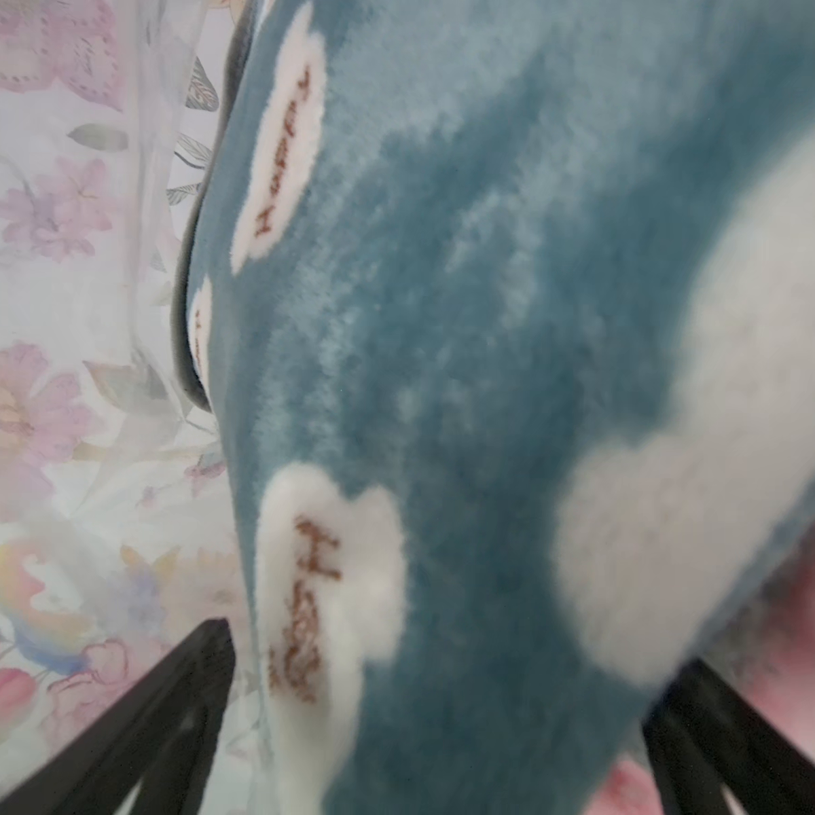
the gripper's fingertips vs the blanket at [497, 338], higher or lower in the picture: Lower.
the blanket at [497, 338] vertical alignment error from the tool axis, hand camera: 6.5 centimeters up.
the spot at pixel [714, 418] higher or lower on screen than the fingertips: Higher.
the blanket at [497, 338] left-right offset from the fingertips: 0.9 centimeters to the right.
